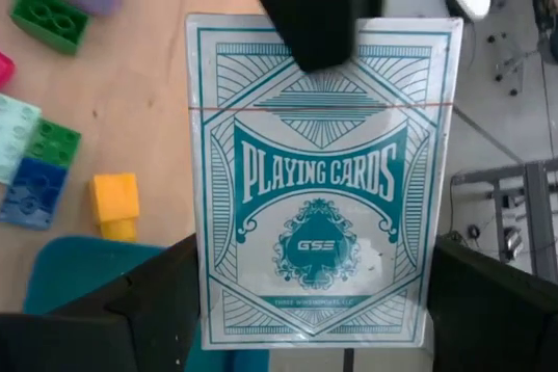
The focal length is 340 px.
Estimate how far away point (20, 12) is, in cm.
25.7
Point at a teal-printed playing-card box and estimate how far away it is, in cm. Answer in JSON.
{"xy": [320, 143], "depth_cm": 8.6}
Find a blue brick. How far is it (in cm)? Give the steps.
Pixel: (27, 210)
Opposite edges: (21, 225), (43, 162)
Size in the image = sqrt((43 - 21)^2 + (225 - 162)^2) = 67 px
Real size: about 4.8 cm
Depth = focal length * real size / size in the image = 340 * 4.8 / 67 = 24.4 cm
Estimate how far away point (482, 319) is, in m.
0.07
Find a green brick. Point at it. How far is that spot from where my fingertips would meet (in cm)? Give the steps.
Where the fingertips would meet: pixel (309, 244), depth: about 10.9 cm
Green brick: pixel (54, 139), depth: about 25.8 cm
Ahead = object depth - fingertip depth = 25.8 - 10.9 = 14.9 cm
Right of the fingertips: about -18.3 cm
Down from the fingertips: about -5.5 cm
Distance = sqrt(ahead^2 + right^2 + down^2) = sqrt(14.9^2 + (-18.3)^2 + (-5.5)^2) = 24.2 cm
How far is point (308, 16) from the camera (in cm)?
6.8
